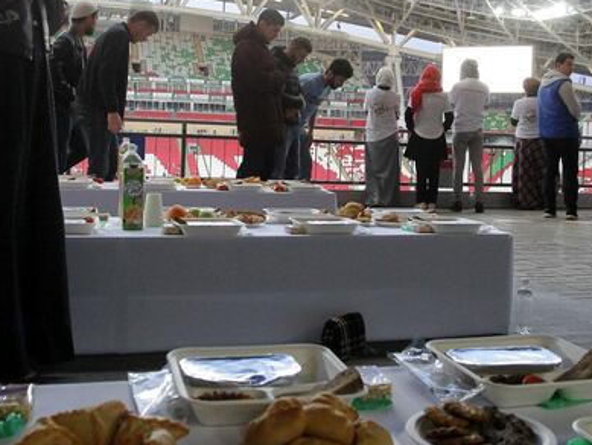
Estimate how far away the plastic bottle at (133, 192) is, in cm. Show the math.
Endpoints: (131, 143), (131, 231)
Real size ≈ 31.4 cm
Size in pixels = 231 - 143 = 88 px
Focal length ≈ 730 px
Distance = focal length × real size / size in pixels = 730 × 31.4 / 88 = 260.5 cm
